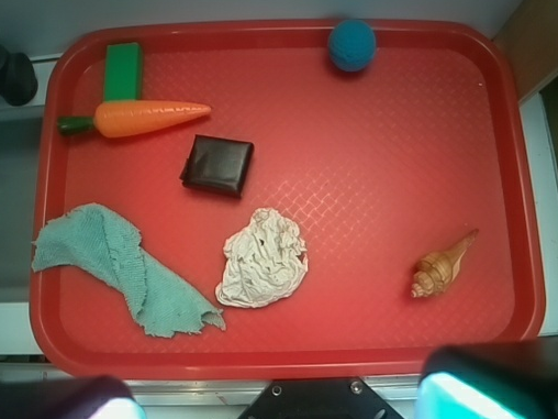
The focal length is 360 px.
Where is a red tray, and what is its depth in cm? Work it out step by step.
Position in the image: (391, 348)
Opposite edges: (36, 205), (530, 193)
Span in pixels = sqrt((530 - 36)**2 + (205 - 193)**2) = 494 px
Physical span ~ 40.2 cm
Depth = focal length * physical span / span in pixels = 360 * 40.2 / 494 = 29.3 cm
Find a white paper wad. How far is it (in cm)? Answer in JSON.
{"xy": [264, 257], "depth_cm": 26.9}
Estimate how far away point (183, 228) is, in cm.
29.5
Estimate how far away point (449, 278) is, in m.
0.26
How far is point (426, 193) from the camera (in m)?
0.30
